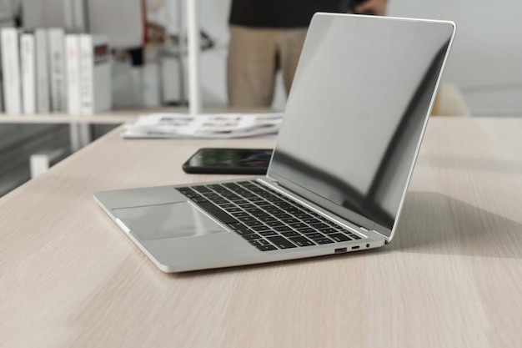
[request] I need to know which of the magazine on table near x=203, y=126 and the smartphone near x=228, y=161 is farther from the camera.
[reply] The magazine on table.
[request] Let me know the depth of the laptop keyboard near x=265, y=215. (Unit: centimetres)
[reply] Approx. 105.6cm.
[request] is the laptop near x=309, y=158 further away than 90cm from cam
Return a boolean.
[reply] True
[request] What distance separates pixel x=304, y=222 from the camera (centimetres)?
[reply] Approx. 104.0cm.
